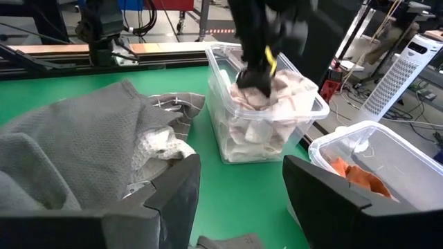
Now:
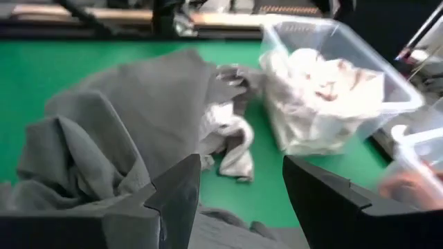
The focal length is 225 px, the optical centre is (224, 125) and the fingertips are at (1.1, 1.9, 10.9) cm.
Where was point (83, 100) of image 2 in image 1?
[6, 145]
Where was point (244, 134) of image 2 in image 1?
[184, 156]
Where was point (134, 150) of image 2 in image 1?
[65, 187]
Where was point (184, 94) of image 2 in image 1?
[116, 127]
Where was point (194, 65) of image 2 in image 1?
[129, 97]
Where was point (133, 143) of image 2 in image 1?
[63, 181]
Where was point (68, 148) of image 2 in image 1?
out of view
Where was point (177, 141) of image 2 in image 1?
[109, 173]
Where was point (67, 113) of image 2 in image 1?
out of view
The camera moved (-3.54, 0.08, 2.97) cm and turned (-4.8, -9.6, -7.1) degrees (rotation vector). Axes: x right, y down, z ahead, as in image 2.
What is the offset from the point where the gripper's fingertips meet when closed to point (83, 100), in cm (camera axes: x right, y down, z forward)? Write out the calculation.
Match in image 1: (6, 145)
Lens distortion: small, but the shift is too small to rely on once the turn is undone
Depth ≈ 23.1 cm
Right of the camera ≈ -14.7 cm
Down from the camera ≈ -2.6 cm
Offset = (right, down, depth) - fingertips = (-14.7, -2.6, 23.1) - (1.1, 1.9, 10.9) = (-15.8, -4.5, 12.2) cm
If I closed now, would that point be between the fingertips? no
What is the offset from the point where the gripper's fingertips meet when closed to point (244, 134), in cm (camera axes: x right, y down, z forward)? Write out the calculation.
Match in image 1: (184, 156)
Lens distortion: small
With the camera's turn undone = (184, 156) rotated by (4.8, 9.6, 7.1) degrees = (220, 134)
Shift in x = 220 - 244 = -24 px
Pixels from centre = 220 - 224 = -4 px
Depth = (focal length × move right - pixels from centre × move ahead) / shift = (225 × (-3.54) - (-4) × 2.97) / (-24) = (-796.5 - (-11.88)) / (-24) = -784.62 / (-24) = 32.7 cm
Right of the camera = (x - centre x) × depth / focal length = (244 - 224) × 32.7 / 225 = 2.9 cm
Down from the camera = (y - centre y) × depth / focal length = (134 - 125) × 32.7 / 225 = 1.3 cm
Offset = (right, down, depth) - fingertips = (2.9, 1.3, 32.7) - (1.1, 1.9, 10.9) = (1.8, -0.6, 21.8) cm
If I closed now, would that point be between the fingertips? no
